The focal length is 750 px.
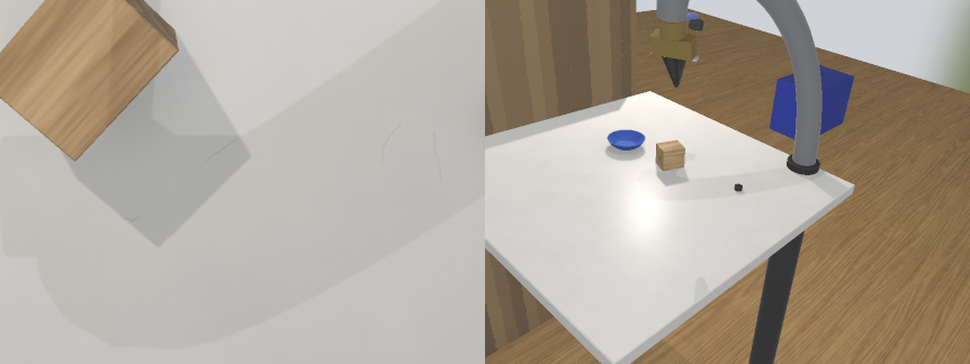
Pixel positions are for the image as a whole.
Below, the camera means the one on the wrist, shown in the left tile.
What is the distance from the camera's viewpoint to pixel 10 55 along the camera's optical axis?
0.273 metres

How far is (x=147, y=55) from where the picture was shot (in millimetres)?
279

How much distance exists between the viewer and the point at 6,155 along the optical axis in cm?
34.3

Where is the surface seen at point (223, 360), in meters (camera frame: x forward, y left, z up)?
(0.392, 0.010, -0.092)

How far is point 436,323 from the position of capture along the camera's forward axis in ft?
1.304

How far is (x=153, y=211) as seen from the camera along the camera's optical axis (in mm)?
360

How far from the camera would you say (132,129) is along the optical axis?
13.61 inches

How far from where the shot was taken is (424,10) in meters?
0.343

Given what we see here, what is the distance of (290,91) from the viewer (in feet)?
1.143

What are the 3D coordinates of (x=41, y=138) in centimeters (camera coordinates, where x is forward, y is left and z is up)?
(34.2, 9.3, 2.0)
